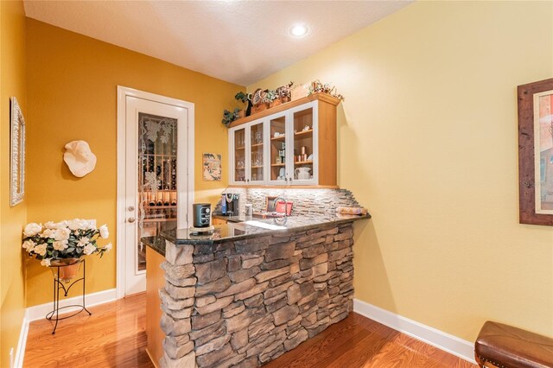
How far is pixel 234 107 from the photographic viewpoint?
4246 millimetres

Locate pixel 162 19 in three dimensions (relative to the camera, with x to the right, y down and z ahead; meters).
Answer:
(-1.14, -1.63, 2.57)

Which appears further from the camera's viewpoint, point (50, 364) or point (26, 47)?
point (26, 47)

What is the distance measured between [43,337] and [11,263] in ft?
3.34

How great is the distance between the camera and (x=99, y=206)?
2957 millimetres

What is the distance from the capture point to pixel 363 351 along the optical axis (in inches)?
83.7

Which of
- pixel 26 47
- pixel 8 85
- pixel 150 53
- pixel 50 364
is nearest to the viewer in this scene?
pixel 8 85

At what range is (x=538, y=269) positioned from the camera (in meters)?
1.76

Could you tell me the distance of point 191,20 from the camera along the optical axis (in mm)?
2562

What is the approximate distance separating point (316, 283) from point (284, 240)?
0.62 metres

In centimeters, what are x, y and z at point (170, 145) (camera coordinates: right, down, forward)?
(-144, -52, 353)

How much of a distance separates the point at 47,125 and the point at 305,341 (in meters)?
3.29

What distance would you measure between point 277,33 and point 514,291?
3.09m

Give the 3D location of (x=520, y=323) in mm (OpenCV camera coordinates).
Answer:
(1715, 980, 1816)

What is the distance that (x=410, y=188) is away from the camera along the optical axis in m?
2.39

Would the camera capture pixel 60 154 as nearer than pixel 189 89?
Yes

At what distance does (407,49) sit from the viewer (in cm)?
242

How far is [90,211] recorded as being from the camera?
2893 mm

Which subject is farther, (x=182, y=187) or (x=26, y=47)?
(x=182, y=187)

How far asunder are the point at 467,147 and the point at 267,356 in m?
2.26

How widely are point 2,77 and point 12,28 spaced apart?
707 mm

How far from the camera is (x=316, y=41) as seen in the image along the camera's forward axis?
2984mm

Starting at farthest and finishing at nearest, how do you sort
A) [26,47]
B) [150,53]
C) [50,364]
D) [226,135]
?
[226,135] > [150,53] > [26,47] > [50,364]
